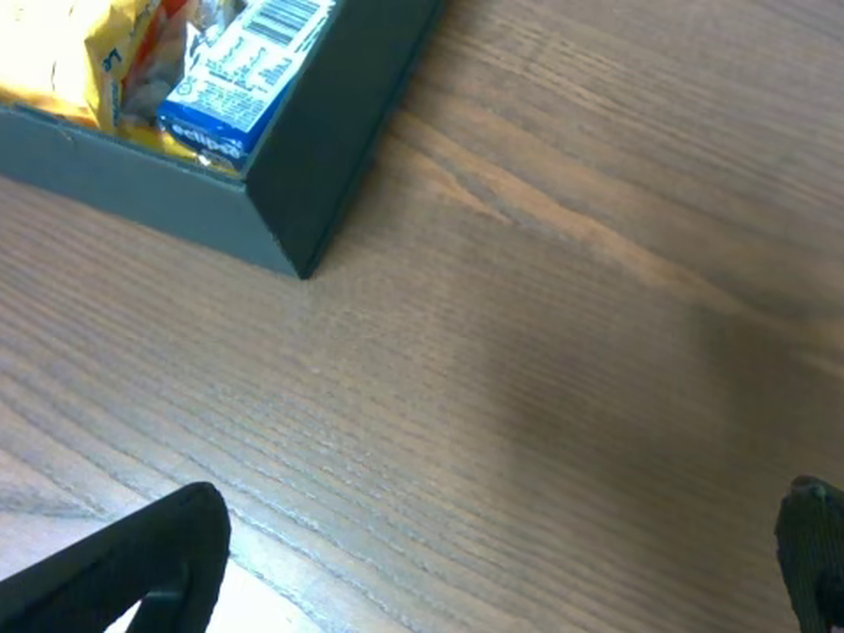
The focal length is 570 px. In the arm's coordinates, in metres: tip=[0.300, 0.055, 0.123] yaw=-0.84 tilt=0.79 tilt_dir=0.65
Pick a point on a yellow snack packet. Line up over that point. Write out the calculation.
Yellow snack packet: pixel (51, 58)
Where the gripper would land: (466, 525)
Gap right in the image: about -0.143 m
Gap up in the image: about 0.140 m
Image right, in the arm's axes = (cos(yaw), sin(yaw)) = (cos(-0.84), sin(-0.84)) = (0.667, -0.745)
Image up, in the arm's axes = (-sin(yaw), cos(yaw)) = (0.745, 0.667)
Move = gap right * image right + gap up * image up = -0.143 * (0.667, -0.745) + 0.140 * (0.745, 0.667) = (0.009, 0.200) m
Goal = tip + move = (0.300, 0.055) + (0.009, 0.200) = (0.309, 0.255) m
Distance to move = sqrt(0.009^2 + 0.200^2) = 0.200 m
Lined up to begin with (within 0.02 m)? 0.200 >= 0.02, so no
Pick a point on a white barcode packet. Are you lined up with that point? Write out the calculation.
White barcode packet: pixel (218, 106)
Where the gripper would land: (466, 525)
Gap right in the image: about -0.090 m
Gap up in the image: about 0.130 m
Image right, in the arm's axes = (cos(yaw), sin(yaw)) = (cos(-0.84), sin(-0.84)) = (0.667, -0.745)
Image up, in the arm's axes = (-sin(yaw), cos(yaw)) = (0.745, 0.667)
Move = gap right * image right + gap up * image up = -0.090 * (0.667, -0.745) + 0.130 * (0.745, 0.667) = (0.037, 0.154) m
Goal = tip + move = (0.300, 0.055) + (0.037, 0.154) = (0.337, 0.209) m
Distance to move = sqrt(0.037^2 + 0.154^2) = 0.158 m
Lined up (within 0.02 m)? 0.158 >= 0.02, so no
